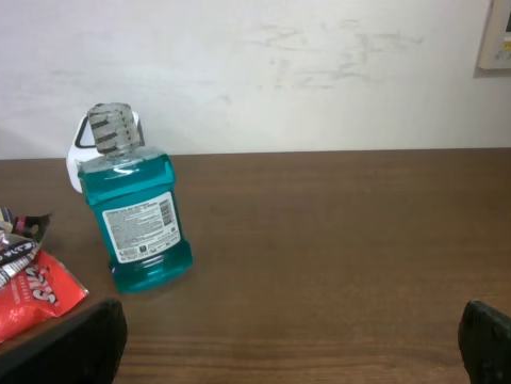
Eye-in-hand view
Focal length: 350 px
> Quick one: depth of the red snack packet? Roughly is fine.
302mm
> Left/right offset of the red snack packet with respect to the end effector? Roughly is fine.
left: 219mm
